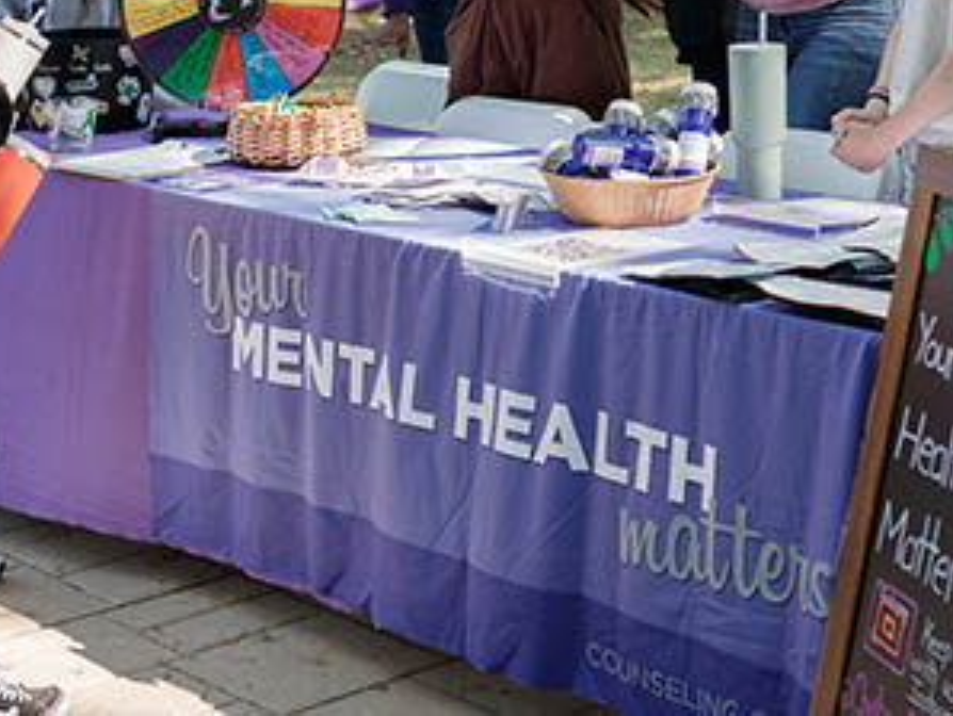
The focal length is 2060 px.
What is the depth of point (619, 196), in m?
3.50
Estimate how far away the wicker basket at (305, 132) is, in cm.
412.1
